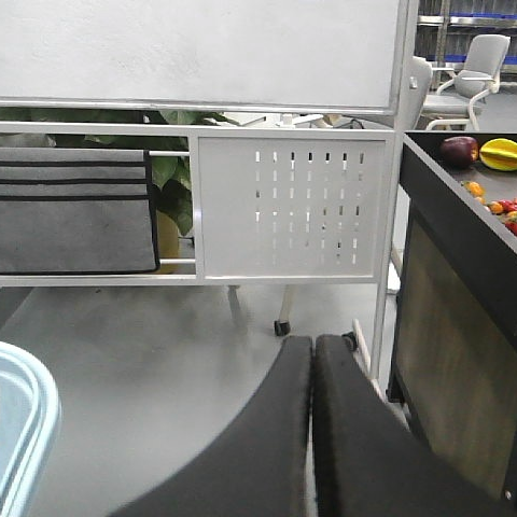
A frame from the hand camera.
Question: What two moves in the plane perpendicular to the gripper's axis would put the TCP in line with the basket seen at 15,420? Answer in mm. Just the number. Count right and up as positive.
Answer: -182, -152

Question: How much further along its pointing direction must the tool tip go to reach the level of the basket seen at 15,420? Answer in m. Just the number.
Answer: 0.171

